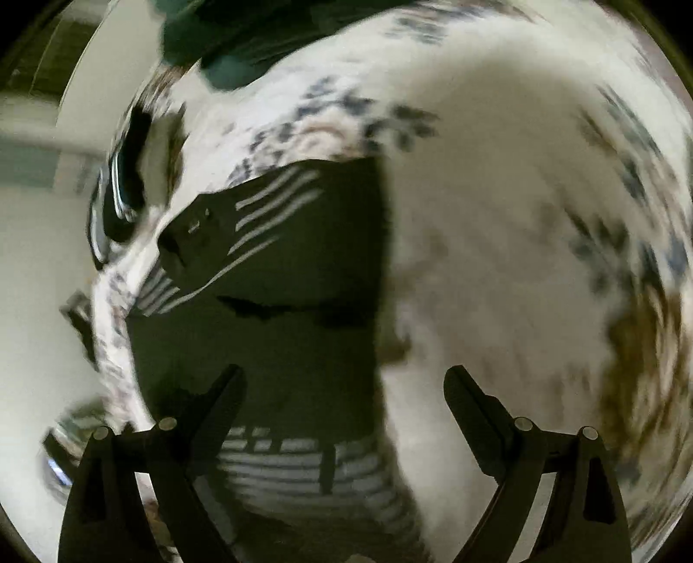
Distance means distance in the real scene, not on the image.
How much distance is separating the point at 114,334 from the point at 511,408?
2.201 ft

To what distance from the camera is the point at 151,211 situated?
0.348 m

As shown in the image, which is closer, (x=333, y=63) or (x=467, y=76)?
(x=467, y=76)

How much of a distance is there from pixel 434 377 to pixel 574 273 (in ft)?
0.381

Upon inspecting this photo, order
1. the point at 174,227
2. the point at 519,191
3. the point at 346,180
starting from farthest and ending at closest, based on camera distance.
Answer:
the point at 174,227
the point at 346,180
the point at 519,191

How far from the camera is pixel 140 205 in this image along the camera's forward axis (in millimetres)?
320

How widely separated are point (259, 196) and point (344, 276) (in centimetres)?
11.0

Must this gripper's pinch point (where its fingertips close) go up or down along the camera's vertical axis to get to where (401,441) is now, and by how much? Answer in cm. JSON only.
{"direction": "down", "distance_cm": 6.8}

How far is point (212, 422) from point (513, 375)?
6.39 inches

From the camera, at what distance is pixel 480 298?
0.503 feet

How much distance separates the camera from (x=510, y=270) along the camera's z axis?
145 millimetres

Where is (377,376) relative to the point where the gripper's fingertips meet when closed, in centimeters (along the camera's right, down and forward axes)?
(2.3, 2.0, 5.2)

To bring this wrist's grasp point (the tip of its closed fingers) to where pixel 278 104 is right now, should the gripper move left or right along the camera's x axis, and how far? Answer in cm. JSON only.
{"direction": "left", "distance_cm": 7.2}

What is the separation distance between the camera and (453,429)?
0.508 ft

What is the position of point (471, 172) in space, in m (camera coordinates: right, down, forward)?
(0.087, -0.082, 0.157)

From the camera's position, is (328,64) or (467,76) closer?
(467,76)

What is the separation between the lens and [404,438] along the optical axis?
169 millimetres

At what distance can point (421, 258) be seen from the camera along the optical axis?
0.565 feet

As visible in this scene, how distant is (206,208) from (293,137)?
11.9 centimetres

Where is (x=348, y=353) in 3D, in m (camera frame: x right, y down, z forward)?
(0.003, 0.041, 0.185)

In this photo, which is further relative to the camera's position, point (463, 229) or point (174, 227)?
point (174, 227)

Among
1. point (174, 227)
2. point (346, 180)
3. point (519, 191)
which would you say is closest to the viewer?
point (519, 191)

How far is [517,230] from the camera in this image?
14.3cm

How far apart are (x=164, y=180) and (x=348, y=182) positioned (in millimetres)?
305

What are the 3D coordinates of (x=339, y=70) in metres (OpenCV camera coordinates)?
(-0.004, -0.225, 0.205)

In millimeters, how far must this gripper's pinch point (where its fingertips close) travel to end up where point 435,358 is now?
68

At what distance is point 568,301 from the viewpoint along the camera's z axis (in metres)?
0.126
